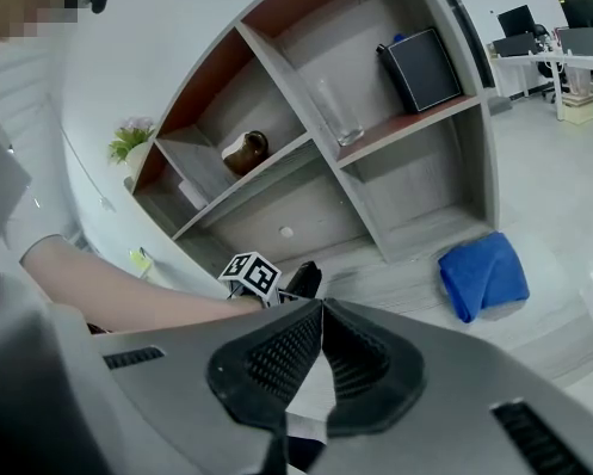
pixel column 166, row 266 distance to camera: 1.43 meters
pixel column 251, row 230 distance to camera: 0.67 meters
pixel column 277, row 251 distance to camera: 0.70 meters
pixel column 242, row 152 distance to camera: 0.35 meters
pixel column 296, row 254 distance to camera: 0.68 meters
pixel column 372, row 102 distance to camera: 0.28 meters
